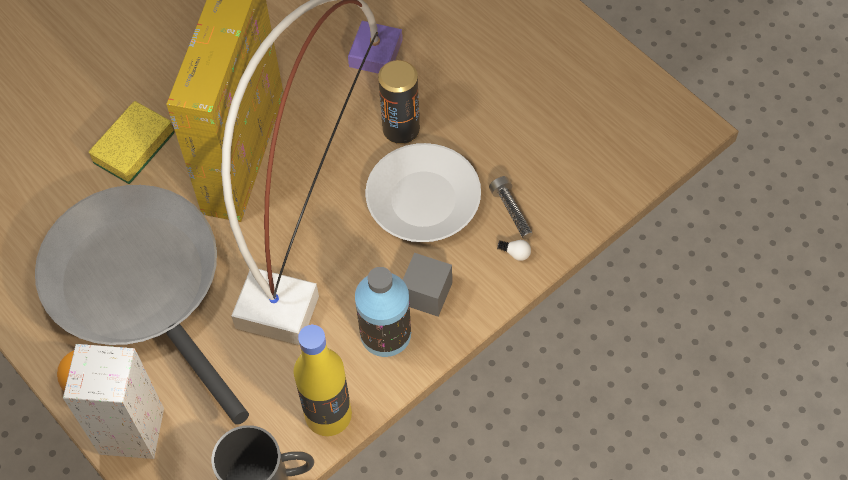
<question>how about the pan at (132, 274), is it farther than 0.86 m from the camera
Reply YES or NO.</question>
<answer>YES</answer>
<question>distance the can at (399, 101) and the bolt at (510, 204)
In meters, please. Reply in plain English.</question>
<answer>The vector from the can at (399, 101) to the bolt at (510, 204) has a length of 0.21 m.</answer>
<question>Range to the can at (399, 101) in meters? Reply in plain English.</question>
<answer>The camera's distance to the can at (399, 101) comes out to 1.84 m.</answer>
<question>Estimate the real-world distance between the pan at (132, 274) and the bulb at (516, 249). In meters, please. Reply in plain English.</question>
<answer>The vector from the pan at (132, 274) to the bulb at (516, 249) has a length of 0.52 m.</answer>
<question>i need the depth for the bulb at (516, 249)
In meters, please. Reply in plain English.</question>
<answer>The camera is separated from the bulb at (516, 249) by 1.82 m.</answer>
